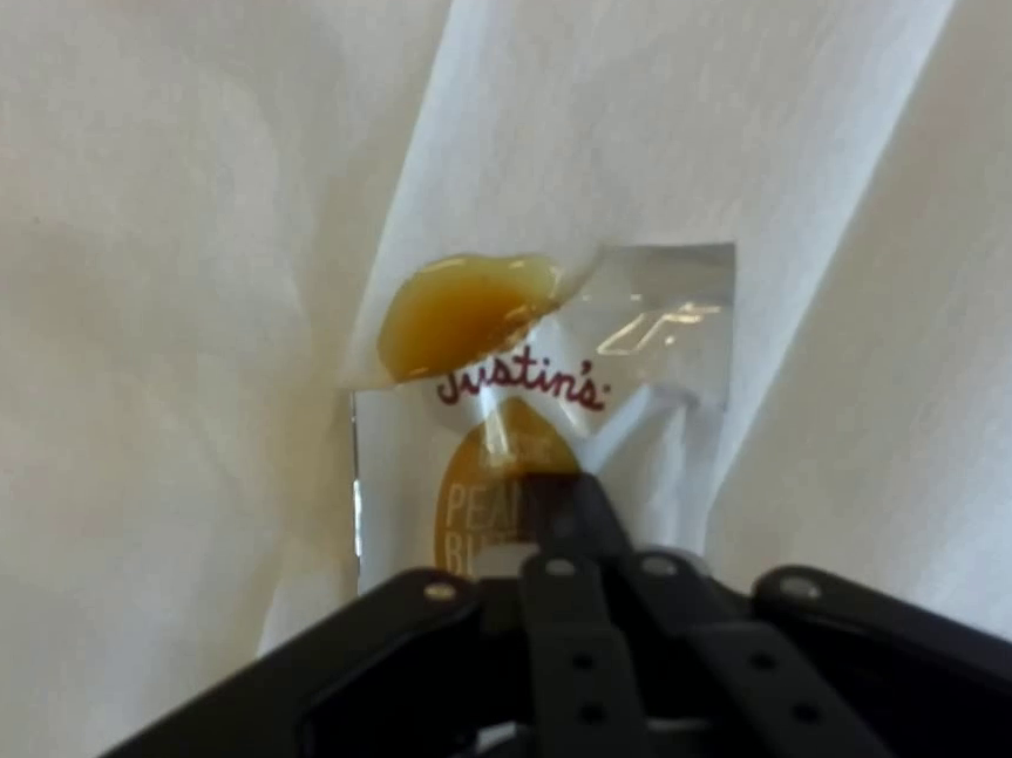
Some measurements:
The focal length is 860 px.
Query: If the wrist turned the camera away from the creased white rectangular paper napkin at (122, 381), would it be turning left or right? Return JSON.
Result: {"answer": "right"}
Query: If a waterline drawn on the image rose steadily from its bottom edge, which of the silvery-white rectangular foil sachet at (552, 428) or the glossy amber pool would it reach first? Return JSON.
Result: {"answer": "the silvery-white rectangular foil sachet"}
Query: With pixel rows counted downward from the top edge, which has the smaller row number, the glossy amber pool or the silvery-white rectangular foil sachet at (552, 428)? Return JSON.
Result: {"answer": "the glossy amber pool"}
